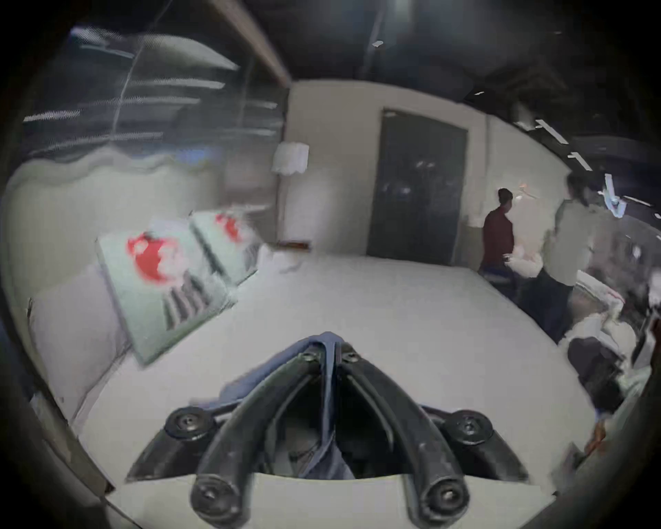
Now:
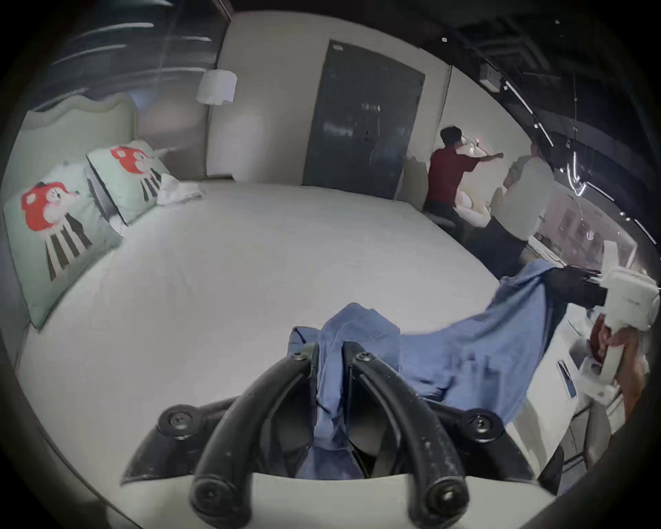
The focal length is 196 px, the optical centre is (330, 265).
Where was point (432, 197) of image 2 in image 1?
[488, 258]
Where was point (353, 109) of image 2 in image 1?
[408, 175]
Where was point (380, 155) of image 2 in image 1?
[437, 217]
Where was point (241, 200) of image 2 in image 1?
[333, 275]
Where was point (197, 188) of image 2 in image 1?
[288, 260]
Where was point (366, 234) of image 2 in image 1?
[438, 307]
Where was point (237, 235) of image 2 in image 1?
[342, 309]
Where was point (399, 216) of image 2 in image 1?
[461, 285]
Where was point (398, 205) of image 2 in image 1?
[459, 272]
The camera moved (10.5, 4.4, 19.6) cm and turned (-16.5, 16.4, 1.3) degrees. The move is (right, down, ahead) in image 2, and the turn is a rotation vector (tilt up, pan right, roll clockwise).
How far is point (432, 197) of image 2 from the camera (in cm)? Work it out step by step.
In image 1: (488, 258)
Lens distortion: too large to triangulate
Estimated depth ≈ 154.6 cm
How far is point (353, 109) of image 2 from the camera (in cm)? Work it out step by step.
In image 1: (408, 175)
Lens distortion: too large to triangulate
Estimated depth ≈ 201.6 cm
